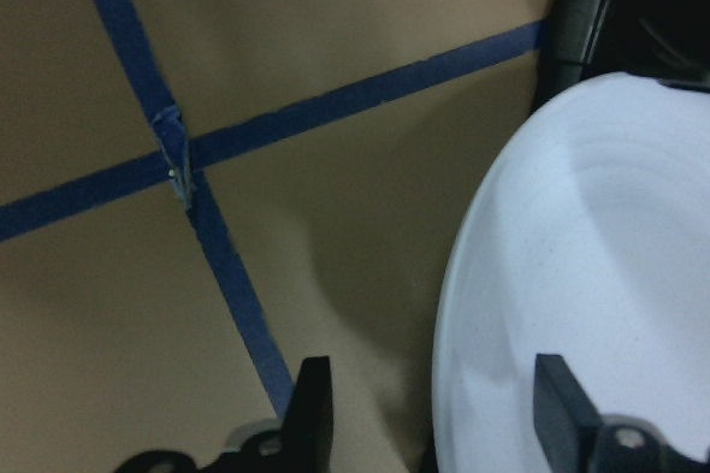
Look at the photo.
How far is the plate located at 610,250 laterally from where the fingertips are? 2.7 in to the right, approximately.
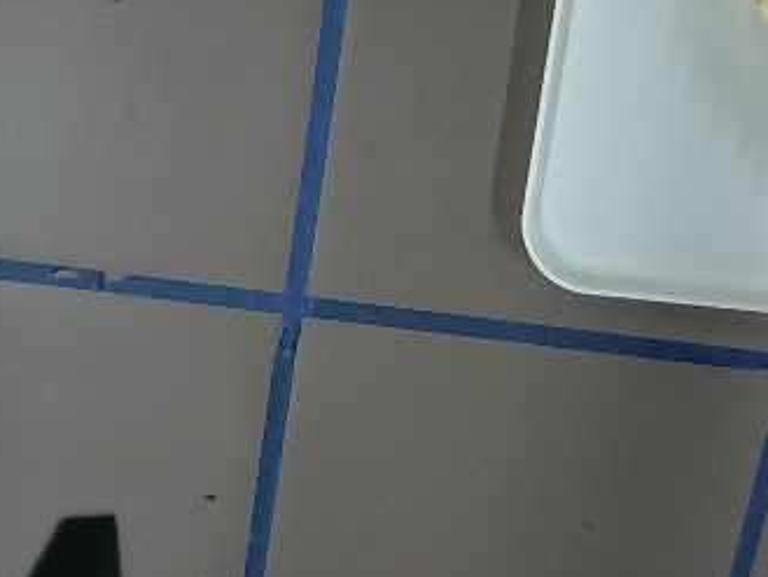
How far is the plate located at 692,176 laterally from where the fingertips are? 5.3 in to the right, approximately.
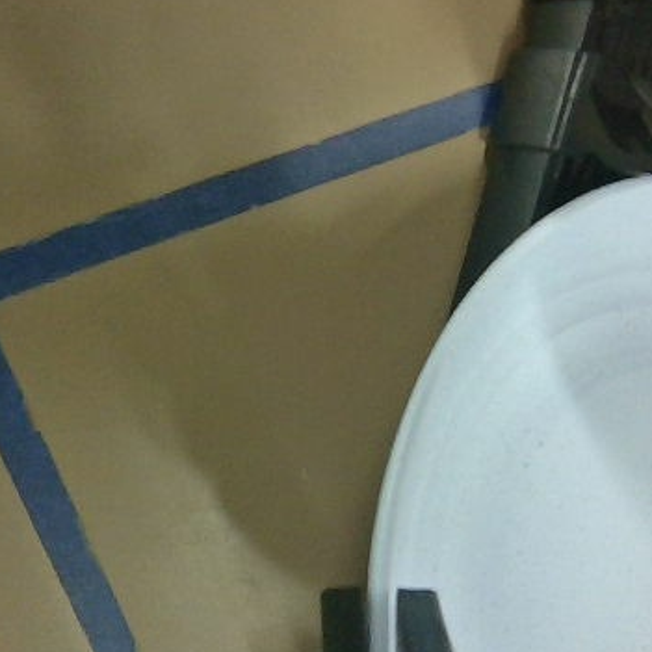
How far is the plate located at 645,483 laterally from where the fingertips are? 2.5 in to the right, approximately.
